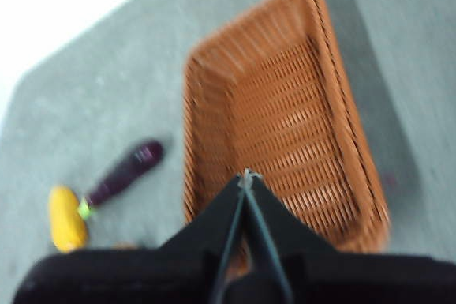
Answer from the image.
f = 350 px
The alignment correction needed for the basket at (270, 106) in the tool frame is 2 cm right and 7 cm down.
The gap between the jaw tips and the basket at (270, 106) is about 29 cm.
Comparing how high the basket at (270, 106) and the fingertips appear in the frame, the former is higher.
